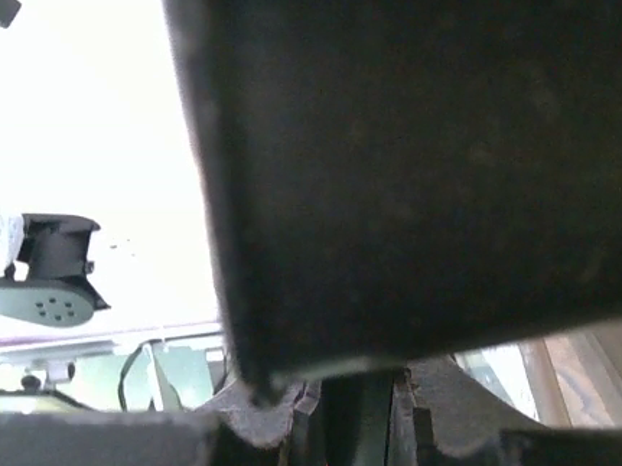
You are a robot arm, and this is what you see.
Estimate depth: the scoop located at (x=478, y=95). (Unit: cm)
That's 3.9 cm.
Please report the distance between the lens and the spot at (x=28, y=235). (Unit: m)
0.549 m or so.
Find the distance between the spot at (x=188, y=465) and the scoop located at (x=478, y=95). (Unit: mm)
It comes to 30 mm.
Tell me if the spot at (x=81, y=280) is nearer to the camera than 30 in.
yes
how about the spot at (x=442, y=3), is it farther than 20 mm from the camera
yes
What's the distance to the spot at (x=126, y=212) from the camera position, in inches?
It's 30.9 in away.
